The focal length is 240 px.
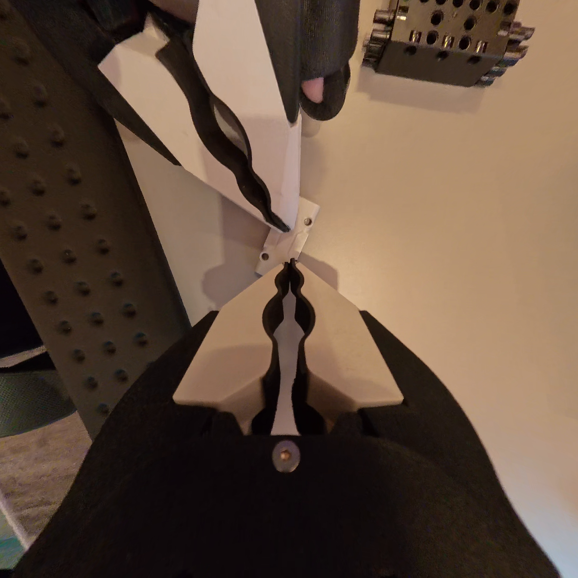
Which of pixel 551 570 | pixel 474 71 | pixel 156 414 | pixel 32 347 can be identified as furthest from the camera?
pixel 32 347

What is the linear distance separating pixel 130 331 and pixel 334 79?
7.11 inches

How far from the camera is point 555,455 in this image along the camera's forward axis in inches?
7.33

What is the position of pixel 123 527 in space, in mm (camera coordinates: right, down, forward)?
(-28, 40, 40)

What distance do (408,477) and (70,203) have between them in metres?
0.207

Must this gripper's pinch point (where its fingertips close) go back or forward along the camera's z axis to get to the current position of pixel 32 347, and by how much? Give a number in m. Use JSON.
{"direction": "forward", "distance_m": 0.126}

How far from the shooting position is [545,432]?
0.183m

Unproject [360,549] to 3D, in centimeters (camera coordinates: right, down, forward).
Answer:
(1.1, 4.1, 3.8)

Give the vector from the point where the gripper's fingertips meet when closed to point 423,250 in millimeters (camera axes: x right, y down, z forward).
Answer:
(89, -11, 10)

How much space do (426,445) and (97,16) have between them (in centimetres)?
15.3

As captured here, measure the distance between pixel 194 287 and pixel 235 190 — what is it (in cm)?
8.4

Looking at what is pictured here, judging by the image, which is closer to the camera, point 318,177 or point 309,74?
point 309,74

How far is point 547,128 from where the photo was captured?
0.474ft

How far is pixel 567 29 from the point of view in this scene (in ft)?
0.442

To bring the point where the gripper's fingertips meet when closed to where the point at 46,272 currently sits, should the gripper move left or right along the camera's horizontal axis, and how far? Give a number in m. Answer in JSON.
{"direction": "left", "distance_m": 0.158}

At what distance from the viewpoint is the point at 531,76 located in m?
0.140

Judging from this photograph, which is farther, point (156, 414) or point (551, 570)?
point (156, 414)

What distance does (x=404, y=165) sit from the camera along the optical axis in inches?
6.02

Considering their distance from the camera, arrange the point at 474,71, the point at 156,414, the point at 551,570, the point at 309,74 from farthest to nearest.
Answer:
the point at 474,71, the point at 309,74, the point at 156,414, the point at 551,570

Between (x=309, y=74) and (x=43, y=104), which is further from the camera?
(x=43, y=104)

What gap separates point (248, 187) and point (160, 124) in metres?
0.044

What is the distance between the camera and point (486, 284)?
16.4 cm

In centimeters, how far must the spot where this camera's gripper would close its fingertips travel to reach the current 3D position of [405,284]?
8.2

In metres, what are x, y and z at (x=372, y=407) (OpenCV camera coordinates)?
(0.022, 0.031, 0.063)

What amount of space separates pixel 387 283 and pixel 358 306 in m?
0.025

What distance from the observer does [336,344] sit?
8.1 cm

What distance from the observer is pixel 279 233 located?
0.161m
